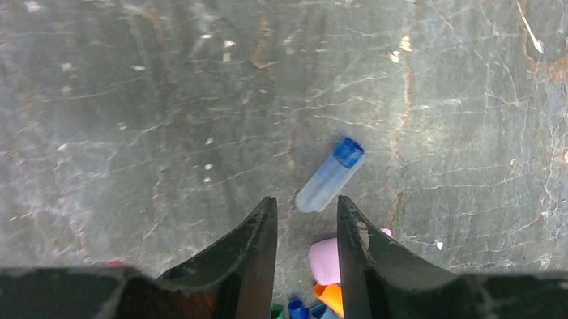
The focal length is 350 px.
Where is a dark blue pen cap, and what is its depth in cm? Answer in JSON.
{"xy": [349, 152], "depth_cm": 16.7}
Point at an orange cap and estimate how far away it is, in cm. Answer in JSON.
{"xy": [327, 292], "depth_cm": 19.4}
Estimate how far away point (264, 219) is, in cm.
11.2
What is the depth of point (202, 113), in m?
0.17
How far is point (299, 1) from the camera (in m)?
0.15
